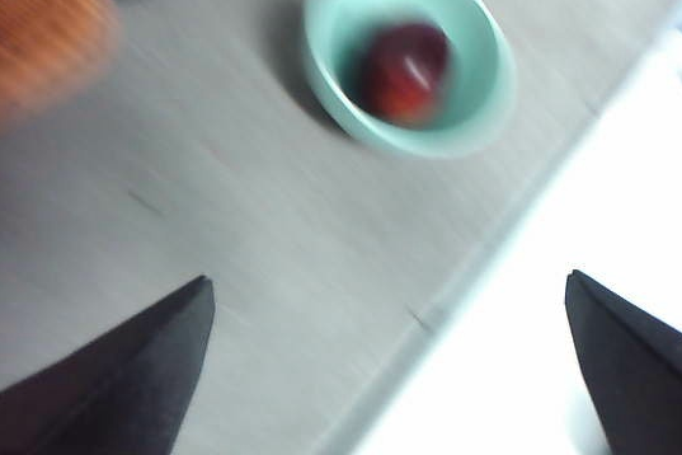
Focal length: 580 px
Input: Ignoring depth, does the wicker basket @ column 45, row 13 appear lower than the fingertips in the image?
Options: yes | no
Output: no
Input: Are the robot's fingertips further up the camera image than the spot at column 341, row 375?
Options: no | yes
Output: yes
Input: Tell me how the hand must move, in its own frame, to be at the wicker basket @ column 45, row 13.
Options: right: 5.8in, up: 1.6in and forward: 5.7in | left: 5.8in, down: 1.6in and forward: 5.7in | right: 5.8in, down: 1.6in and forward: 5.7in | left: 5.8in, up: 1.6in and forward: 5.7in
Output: left: 5.8in, up: 1.6in and forward: 5.7in
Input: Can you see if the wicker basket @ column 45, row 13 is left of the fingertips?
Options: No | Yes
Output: Yes
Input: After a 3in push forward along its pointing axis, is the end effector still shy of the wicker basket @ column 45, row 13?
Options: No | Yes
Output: Yes
